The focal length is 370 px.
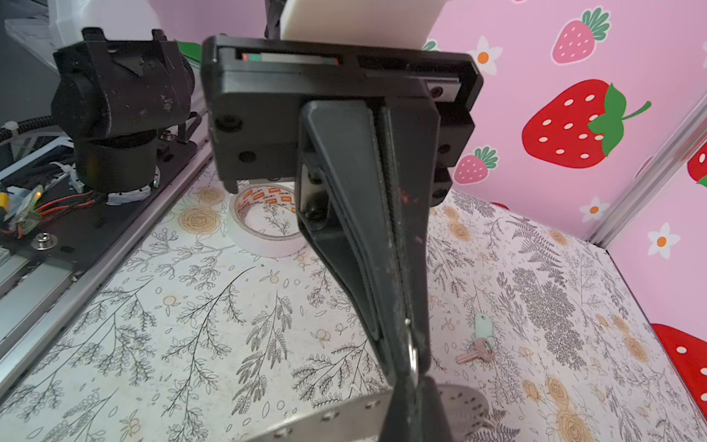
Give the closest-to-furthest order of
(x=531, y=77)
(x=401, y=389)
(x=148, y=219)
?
(x=401, y=389)
(x=148, y=219)
(x=531, y=77)

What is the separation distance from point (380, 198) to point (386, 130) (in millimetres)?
22

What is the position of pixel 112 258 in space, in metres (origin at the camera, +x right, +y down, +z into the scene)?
(-0.206, 0.028, 0.368)

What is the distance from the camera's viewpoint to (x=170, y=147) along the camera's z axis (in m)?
0.48

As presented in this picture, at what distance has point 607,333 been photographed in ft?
1.66

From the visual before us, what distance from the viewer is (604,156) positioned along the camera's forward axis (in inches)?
25.01

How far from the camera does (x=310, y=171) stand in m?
0.12

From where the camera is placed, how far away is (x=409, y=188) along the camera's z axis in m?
0.11

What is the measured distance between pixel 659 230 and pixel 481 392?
1.689 ft

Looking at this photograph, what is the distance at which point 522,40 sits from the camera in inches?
21.83

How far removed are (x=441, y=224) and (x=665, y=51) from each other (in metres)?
0.47

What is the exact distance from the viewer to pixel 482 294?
48.2 centimetres

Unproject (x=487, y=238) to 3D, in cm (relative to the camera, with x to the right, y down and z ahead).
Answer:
(21.9, 2.7, 57.7)

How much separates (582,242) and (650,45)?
1.147ft

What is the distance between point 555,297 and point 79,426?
21.19 inches

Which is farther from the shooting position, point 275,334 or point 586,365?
point 586,365

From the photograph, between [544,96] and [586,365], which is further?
[544,96]

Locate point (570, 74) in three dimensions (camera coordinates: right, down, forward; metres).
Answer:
(0.375, -0.237, 0.568)

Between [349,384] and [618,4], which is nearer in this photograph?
[349,384]

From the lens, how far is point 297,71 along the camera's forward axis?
118 mm

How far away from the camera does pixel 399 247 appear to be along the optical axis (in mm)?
111

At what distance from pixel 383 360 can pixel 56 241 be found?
0.35 metres

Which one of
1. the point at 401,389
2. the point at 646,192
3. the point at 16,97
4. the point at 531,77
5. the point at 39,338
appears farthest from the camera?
the point at 646,192
